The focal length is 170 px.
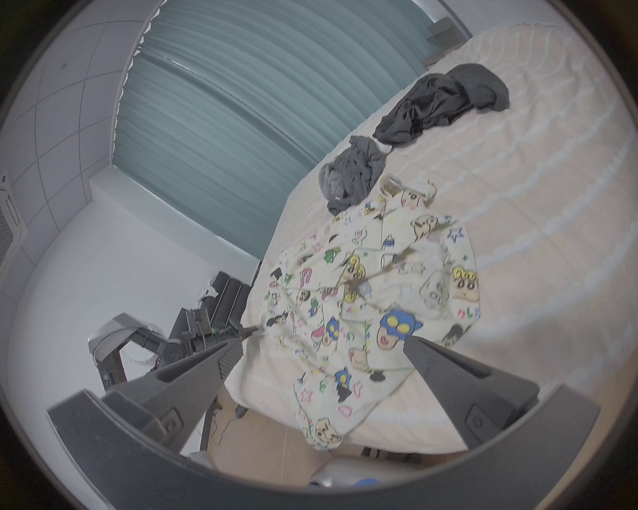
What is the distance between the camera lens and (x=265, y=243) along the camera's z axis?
2343 mm

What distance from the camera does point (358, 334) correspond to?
228mm

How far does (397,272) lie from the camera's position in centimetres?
24.1

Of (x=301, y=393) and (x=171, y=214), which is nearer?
(x=301, y=393)

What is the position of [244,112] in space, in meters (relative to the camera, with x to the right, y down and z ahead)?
(-0.643, -1.241, 1.155)

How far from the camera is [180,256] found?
1880 mm

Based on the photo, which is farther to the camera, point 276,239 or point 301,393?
point 276,239

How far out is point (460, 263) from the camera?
17.5cm

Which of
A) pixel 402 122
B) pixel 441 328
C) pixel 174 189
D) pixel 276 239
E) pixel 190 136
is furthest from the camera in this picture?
pixel 174 189

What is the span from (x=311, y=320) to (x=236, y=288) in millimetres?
2117

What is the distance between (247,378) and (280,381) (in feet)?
0.615

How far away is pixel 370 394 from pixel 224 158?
79.22 inches

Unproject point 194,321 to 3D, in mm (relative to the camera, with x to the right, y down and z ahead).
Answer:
(-314, 168, 362)

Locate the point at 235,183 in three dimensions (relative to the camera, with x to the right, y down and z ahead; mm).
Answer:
(-913, -787, 1686)

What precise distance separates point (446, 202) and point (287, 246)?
0.605 metres

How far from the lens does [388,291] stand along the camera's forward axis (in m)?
0.236

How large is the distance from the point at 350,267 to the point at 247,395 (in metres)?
0.450

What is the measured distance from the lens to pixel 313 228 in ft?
1.994

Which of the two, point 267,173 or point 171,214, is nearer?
point 267,173

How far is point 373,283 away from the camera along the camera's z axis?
0.833 ft

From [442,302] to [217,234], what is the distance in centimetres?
265.0

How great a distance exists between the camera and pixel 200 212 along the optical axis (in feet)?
6.443

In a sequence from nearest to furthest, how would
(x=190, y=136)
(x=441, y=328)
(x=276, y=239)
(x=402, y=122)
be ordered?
(x=441, y=328) < (x=402, y=122) < (x=276, y=239) < (x=190, y=136)
